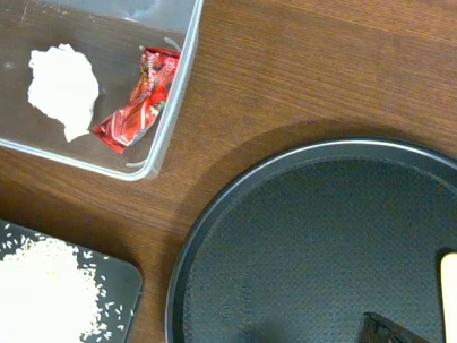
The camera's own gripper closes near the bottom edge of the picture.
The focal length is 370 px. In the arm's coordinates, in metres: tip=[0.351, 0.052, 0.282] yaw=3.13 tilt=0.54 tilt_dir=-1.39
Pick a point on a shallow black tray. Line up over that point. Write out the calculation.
Shallow black tray: at (321, 238)
Going straight down, the gripper lands at: (212, 259)
Error right in the picture ≈ 0.111 m
Error up in the picture ≈ 0.022 m
Picture right, in the arm's axes = (cos(yaw), sin(yaw)) = (cos(3.13), sin(3.13)) = (-1.000, 0.012)
Picture up, in the arm's axes = (-sin(yaw), cos(yaw)) = (-0.012, -1.000)
Move = error right × picture right + error up × picture up = 0.111 × (-1.000, 0.012) + 0.022 × (-0.012, -1.000) = (-0.111, -0.021) m
New position = tip + move = (0.351, 0.052) + (-0.111, -0.021) = (0.240, 0.031) m
Distance to move = √((-0.111)² + (-0.021)²) = 0.113 m
Lined up to begin with (within 0.02 m)? 0.113 ≥ 0.02, so no
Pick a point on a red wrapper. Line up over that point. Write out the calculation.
Red wrapper: at (123, 128)
Going straight down, the gripper lands at: (212, 259)
Error right in the picture ≈ -0.090 m
Error up in the picture ≈ 0.133 m
Picture right, in the arm's axes = (cos(yaw), sin(yaw)) = (cos(3.13), sin(3.13)) = (-1.000, 0.012)
Picture up, in the arm's axes = (-sin(yaw), cos(yaw)) = (-0.012, -1.000)
Move = error right × picture right + error up × picture up = -0.090 × (-1.000, 0.012) + 0.133 × (-0.012, -1.000) = (0.088, -0.134) m
New position = tip + move = (0.351, 0.052) + (0.088, -0.134) = (0.439, -0.082) m
Distance to move = √(0.088² + (-0.134)²) = 0.160 m
Lined up to begin with (within 0.02 m)? 0.160 ≥ 0.02, so no
